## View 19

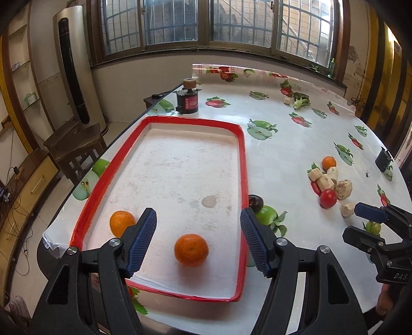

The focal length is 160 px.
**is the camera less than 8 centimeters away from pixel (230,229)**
Nope

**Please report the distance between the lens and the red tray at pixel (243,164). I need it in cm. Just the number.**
23.6

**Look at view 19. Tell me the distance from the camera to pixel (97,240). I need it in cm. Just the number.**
16.6

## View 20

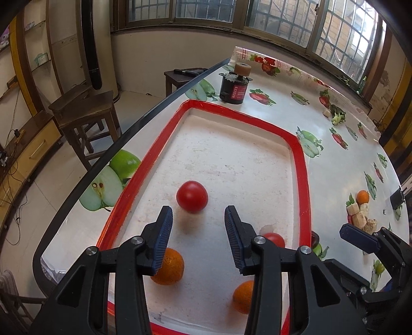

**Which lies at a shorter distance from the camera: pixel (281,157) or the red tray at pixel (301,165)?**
red tray at pixel (301,165)

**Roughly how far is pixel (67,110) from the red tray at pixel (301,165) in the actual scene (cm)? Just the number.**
125.3

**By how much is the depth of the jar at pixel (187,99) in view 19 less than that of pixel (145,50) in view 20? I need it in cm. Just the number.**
87.3

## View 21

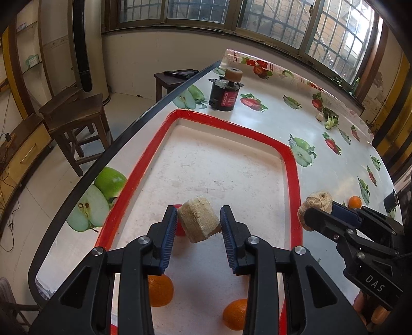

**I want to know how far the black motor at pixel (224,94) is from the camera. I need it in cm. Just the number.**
28.7

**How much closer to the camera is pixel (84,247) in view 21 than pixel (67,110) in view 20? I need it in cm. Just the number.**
63.7

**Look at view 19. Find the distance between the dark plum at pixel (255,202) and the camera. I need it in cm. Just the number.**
18.9

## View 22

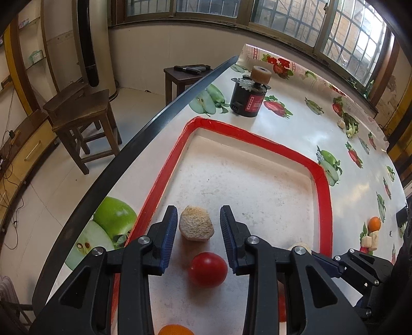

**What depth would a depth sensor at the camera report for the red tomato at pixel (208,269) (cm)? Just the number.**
10.3

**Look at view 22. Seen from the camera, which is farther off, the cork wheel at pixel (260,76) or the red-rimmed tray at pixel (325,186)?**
cork wheel

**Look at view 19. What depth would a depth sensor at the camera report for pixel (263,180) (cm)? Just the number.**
24.5

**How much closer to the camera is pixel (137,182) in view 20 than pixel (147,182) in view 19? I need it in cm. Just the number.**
7.8

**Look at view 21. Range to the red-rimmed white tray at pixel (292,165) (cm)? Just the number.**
21.7

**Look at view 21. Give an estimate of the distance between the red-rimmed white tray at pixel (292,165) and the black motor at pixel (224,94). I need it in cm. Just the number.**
18.4

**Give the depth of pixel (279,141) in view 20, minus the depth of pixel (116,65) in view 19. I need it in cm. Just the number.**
-106.0

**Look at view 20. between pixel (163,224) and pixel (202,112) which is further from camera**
pixel (202,112)

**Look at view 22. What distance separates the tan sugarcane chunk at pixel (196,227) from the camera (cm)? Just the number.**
12.1

